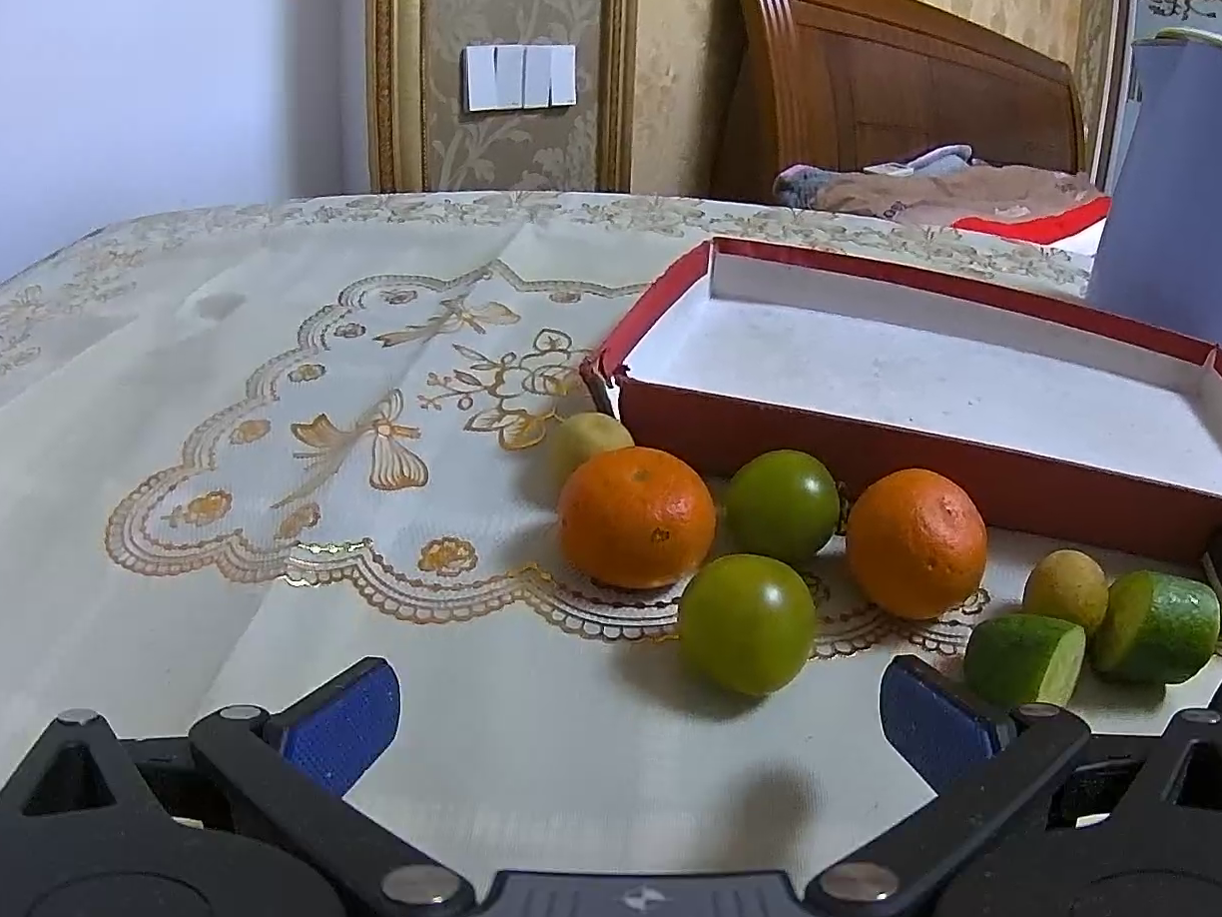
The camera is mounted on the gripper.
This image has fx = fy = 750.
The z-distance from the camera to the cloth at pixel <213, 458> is 25.6 cm.
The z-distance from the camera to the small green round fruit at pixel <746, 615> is 17.2 cm.
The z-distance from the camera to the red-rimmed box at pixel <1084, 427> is 31.1 cm.
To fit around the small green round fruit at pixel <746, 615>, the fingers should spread 3.3 cm.
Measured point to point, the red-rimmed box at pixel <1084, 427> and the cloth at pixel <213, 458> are 38.2 cm apart.
